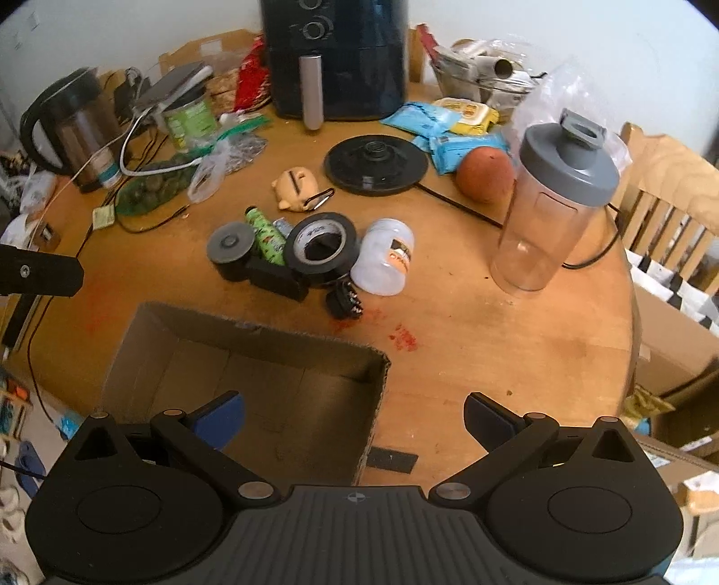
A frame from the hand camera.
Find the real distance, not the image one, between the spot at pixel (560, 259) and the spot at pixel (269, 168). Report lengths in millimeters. 428
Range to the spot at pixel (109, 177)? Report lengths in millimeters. 498
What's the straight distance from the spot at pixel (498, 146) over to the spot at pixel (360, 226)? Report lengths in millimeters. 264
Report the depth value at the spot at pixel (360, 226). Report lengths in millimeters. 407
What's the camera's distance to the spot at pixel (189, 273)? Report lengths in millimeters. 384
